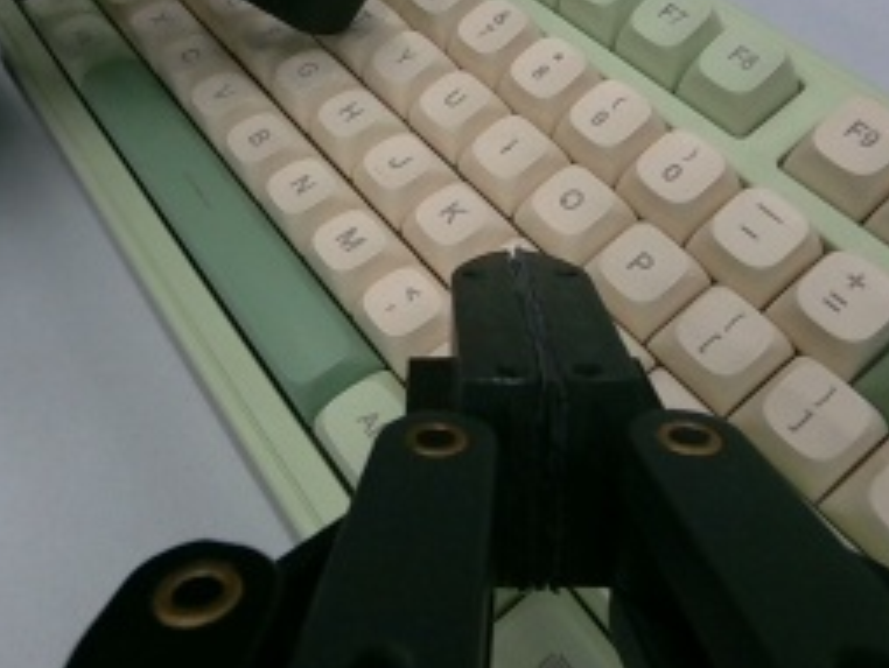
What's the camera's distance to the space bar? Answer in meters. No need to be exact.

0.14 metres

